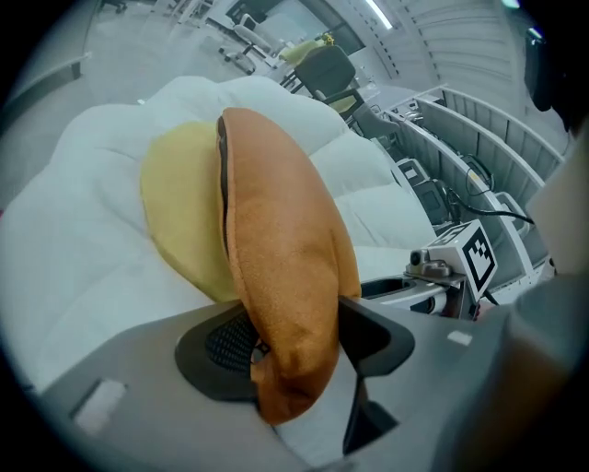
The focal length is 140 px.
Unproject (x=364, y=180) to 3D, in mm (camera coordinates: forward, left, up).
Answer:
(370, -201, 149)

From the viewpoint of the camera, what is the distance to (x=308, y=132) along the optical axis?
35.6 centimetres

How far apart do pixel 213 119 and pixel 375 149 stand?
47.0 cm

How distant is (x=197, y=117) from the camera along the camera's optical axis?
0.663 ft

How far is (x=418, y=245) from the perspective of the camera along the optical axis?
28.7 cm

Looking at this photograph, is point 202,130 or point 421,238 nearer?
point 202,130

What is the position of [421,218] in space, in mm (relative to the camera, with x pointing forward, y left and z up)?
(327, -370, 36)

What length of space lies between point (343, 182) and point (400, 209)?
180mm

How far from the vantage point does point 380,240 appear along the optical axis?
0.299 metres

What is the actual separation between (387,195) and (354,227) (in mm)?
149

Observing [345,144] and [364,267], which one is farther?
[345,144]

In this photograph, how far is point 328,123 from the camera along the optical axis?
36.8cm

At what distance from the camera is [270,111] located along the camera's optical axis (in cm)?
28.5

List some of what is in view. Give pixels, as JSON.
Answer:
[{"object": "pillow", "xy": [285, 267]}]

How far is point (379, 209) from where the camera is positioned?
0.334 meters

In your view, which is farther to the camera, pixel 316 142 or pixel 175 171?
pixel 316 142

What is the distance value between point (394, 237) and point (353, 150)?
11.22 inches

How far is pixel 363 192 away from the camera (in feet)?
1.195
